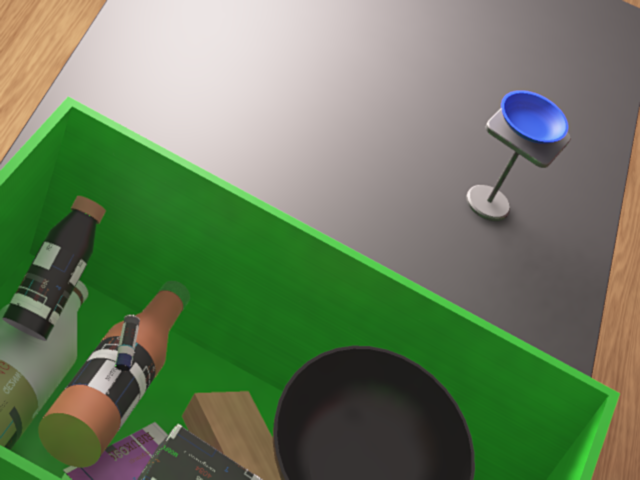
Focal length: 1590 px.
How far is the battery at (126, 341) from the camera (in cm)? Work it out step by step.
True size ≈ 5.2 cm
Edges: (121, 370), (132, 315)
Apparent size = sqrt((132 - 121)^2 + (370 - 315)^2) = 56 px
Distance from the camera = focal length * true size / apparent size = 1590 * 5.2 / 56 = 147.6 cm
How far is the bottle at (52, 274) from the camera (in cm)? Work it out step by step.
True size ≈ 13.7 cm
Edges: (22, 331), (93, 201)
Apparent size = sqrt((93 - 22)^2 + (331 - 201)^2) = 148 px
Distance from the camera = focal length * true size / apparent size = 1590 * 13.7 / 148 = 147.2 cm
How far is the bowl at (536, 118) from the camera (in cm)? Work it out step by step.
True size ≈ 8.2 cm
Edges: (502, 102), (565, 133)
Apparent size = sqrt((565 - 502)^2 + (133 - 102)^2) = 70 px
Distance from the camera = focal length * true size / apparent size = 1590 * 8.2 / 70 = 186.3 cm
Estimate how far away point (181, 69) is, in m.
1.965
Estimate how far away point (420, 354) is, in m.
1.561
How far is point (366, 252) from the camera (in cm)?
185.2
